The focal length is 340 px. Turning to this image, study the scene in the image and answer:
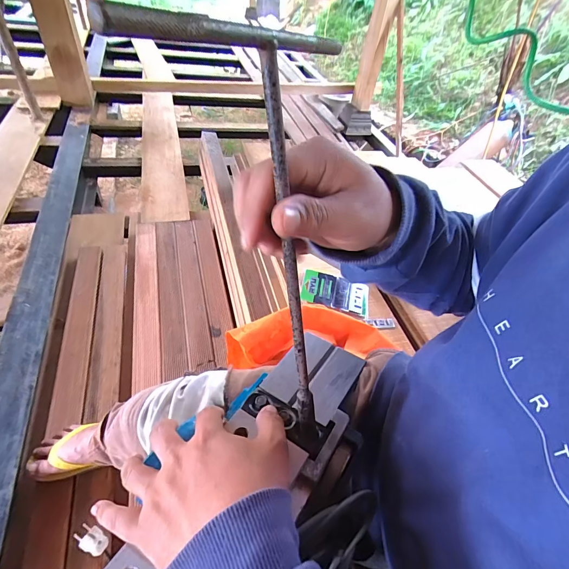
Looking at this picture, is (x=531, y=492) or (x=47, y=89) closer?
(x=531, y=492)

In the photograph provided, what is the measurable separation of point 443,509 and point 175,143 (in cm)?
206.9

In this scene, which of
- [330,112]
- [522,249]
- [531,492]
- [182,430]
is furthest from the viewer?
[330,112]

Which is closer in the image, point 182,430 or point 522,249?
point 522,249

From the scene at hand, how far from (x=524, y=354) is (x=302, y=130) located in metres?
2.375

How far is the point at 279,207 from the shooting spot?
0.179 m

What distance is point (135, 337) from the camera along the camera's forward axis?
97.1cm

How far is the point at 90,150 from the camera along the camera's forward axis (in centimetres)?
196.0

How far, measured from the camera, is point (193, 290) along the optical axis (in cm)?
110.2

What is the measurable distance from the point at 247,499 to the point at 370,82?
8.877 ft

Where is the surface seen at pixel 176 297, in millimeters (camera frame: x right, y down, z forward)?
(-343, 42, 1073)

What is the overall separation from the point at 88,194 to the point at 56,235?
692 mm

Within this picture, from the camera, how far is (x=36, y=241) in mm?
1123

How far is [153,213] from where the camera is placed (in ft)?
4.770

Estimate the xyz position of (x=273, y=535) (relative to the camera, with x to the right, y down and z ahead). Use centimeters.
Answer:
(-0.6, 13.9, 18.7)

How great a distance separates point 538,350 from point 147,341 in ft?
3.062

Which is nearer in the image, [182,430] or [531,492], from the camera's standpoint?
[531,492]

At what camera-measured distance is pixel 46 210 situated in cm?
125.2

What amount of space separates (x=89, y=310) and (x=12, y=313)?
18.6 centimetres

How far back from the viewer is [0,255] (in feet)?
7.387

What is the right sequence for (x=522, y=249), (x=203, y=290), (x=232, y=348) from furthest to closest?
1. (x=203, y=290)
2. (x=232, y=348)
3. (x=522, y=249)

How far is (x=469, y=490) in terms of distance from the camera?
0.758 ft

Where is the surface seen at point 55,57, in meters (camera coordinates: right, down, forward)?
(-1.282, -1.270, 1.886)
